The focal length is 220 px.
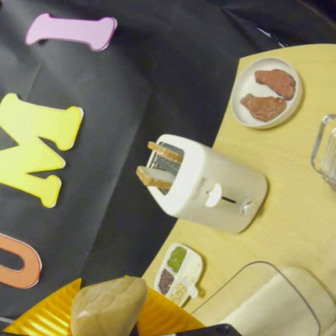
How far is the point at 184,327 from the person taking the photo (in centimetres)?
7.1

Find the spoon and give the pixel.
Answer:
(106, 313)

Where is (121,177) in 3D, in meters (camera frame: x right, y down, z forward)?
(-0.139, 0.031, 0.633)

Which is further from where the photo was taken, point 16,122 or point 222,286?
point 16,122

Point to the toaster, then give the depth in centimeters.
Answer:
[208,185], 31.0 centimeters

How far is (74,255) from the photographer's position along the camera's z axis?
623 millimetres

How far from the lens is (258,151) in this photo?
42.6 centimetres

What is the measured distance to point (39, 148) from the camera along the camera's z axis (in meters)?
0.566

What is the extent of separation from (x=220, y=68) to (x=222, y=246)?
2.033ft

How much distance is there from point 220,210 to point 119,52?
0.573 metres

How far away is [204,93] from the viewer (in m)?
0.655

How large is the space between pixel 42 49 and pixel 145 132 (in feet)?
1.517

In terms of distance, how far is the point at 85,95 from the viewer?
0.569 metres

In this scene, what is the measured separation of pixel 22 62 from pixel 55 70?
0.442 ft

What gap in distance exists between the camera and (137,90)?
1.961ft

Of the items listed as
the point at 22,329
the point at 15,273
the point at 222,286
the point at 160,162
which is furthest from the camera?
the point at 15,273

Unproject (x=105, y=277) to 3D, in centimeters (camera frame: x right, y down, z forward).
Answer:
(-20.2, 45.3, 65.2)

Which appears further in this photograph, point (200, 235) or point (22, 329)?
point (200, 235)

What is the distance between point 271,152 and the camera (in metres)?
0.388
